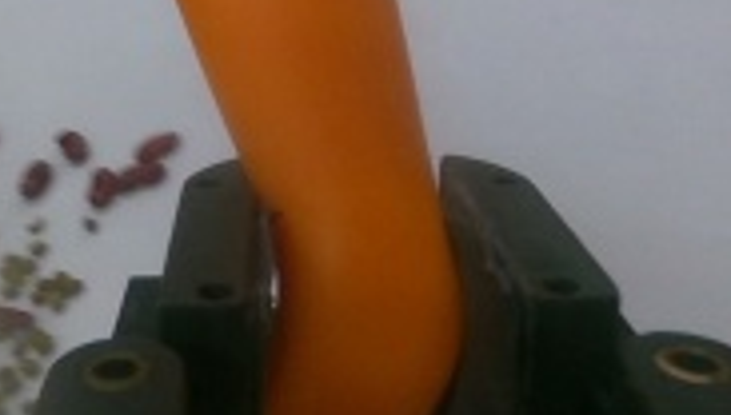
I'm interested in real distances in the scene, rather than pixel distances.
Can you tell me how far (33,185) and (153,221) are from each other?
1.80 inches

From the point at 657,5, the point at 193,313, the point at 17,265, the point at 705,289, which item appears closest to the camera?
the point at 193,313

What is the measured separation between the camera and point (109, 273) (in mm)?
238

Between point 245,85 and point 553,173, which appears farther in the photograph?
point 553,173

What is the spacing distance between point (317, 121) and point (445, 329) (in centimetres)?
2.5

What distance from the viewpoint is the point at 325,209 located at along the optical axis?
8.2cm

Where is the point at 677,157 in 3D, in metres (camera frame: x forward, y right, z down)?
(0.244, 0.083, -0.014)

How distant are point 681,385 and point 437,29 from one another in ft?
0.78

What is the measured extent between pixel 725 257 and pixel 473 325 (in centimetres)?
15.3

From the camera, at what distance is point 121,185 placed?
0.853ft

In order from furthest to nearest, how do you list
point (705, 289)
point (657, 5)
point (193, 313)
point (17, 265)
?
point (657, 5), point (17, 265), point (705, 289), point (193, 313)

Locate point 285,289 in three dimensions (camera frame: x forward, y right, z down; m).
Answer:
(0.086, -0.008, 0.008)

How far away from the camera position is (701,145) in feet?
0.81

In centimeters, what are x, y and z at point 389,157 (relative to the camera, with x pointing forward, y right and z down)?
(8.2, 0.2, -0.5)

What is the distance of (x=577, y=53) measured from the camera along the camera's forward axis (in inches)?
10.97

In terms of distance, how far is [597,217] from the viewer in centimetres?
23.3

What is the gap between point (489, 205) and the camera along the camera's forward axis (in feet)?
0.30

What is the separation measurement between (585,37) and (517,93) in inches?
1.35

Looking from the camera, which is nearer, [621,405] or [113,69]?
[621,405]

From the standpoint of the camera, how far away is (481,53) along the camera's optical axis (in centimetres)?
28.5

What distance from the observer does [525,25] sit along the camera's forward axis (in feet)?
0.96

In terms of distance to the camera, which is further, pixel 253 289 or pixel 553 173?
pixel 553 173
